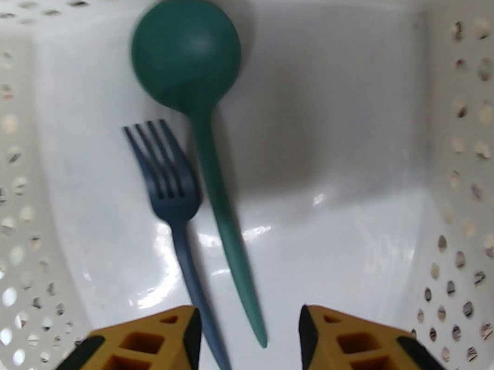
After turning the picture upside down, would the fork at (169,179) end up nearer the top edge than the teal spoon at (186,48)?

yes

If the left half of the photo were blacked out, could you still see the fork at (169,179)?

no

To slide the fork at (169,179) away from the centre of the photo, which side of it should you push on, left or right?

right

